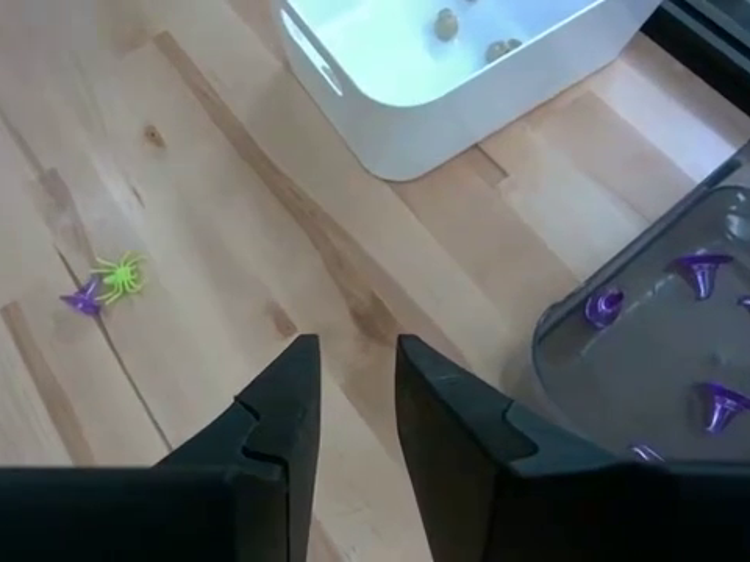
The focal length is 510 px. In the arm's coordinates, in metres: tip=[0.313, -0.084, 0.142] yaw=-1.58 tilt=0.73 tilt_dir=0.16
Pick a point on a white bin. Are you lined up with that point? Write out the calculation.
White bin: at (407, 88)
Where the gripper would land if it went straight down: (383, 422)
Error right in the picture: about 0.021 m
Error up in the picture: about 0.190 m
Picture right, in the arm's axes = (cos(yaw), sin(yaw)) = (cos(-1.58), sin(-1.58)) = (-0.009, -1.000)
Picture up, in the arm's axes = (-sin(yaw), cos(yaw)) = (1.000, -0.009)
Move = error right * picture right + error up * picture up = 0.021 * (-0.009, -1.000) + 0.190 * (1.000, -0.009) = (0.190, -0.023) m
Target = tip + move = (0.313, -0.084) + (0.190, -0.023) = (0.503, -0.107) m
Length of the move = sqrt(0.190^2 + (-0.023)^2) = 0.191 m
Lined up (within 0.02 m)? 0.191 >= 0.02, so no
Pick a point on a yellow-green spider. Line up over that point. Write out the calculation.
Yellow-green spider: at (122, 273)
Where the gripper would land if it went straight down: (383, 422)
Error right in the picture: about -0.141 m
Error up in the picture: about 0.080 m
Picture right, in the arm's axes = (cos(yaw), sin(yaw)) = (cos(-1.58), sin(-1.58)) = (-0.009, -1.000)
Picture up, in the arm's axes = (-sin(yaw), cos(yaw)) = (1.000, -0.009)
Move = error right * picture right + error up * picture up = -0.141 * (-0.009, -1.000) + 0.080 * (1.000, -0.009) = (0.081, 0.140) m
Target = tip + move = (0.313, -0.084) + (0.081, 0.140) = (0.394, 0.056) m
Length of the move = sqrt(0.081^2 + 0.140^2) = 0.162 m
Lined up to begin with (within 0.02 m)? 0.162 >= 0.02, so no
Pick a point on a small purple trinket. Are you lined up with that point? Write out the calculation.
Small purple trinket: at (605, 303)
Where the gripper would land if it went straight down: (383, 422)
Error right in the picture: about 0.111 m
Error up in the picture: about 0.056 m
Picture right, in the arm's axes = (cos(yaw), sin(yaw)) = (cos(-1.58), sin(-1.58)) = (-0.009, -1.000)
Picture up, in the arm's axes = (-sin(yaw), cos(yaw)) = (1.000, -0.009)
Move = error right * picture right + error up * picture up = 0.111 * (-0.009, -1.000) + 0.056 * (1.000, -0.009) = (0.055, -0.112) m
Target = tip + move = (0.313, -0.084) + (0.055, -0.112) = (0.368, -0.196) m
Length of the move = sqrt(0.055^2 + (-0.112)^2) = 0.125 m
Lined up (within 0.02 m)? 0.125 >= 0.02, so no
